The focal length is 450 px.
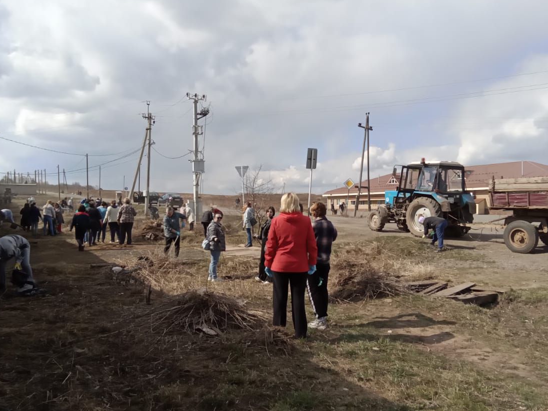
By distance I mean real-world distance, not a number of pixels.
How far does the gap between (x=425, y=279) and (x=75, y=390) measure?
23.0 feet

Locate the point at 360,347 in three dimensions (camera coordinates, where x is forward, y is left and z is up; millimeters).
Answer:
(4901, -948, -1544)

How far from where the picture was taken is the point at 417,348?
5069 mm

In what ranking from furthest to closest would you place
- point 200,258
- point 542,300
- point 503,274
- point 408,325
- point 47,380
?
point 200,258 > point 503,274 > point 542,300 > point 408,325 > point 47,380

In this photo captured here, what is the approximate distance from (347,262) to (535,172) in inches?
1533

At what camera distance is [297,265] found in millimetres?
5006

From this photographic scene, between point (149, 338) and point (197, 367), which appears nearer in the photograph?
point (197, 367)

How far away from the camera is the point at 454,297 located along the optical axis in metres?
7.47

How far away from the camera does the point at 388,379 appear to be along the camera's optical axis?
398cm

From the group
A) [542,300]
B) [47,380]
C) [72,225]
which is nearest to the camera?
[47,380]

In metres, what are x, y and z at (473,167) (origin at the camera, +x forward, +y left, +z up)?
(48.46, -21.43, 4.10)

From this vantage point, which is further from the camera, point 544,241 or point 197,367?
point 544,241

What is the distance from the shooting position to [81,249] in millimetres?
13564

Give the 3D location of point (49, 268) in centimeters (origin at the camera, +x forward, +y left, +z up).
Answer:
(991, 492, -139)

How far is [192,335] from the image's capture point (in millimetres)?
5234

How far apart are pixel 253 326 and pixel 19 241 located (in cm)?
472

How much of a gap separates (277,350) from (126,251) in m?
9.72

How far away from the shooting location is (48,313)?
627 cm

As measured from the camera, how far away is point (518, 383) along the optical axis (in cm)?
410

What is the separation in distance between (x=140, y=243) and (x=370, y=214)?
9.16 m

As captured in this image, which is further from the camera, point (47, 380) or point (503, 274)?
point (503, 274)

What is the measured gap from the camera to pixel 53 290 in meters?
7.82

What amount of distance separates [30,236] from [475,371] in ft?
58.7
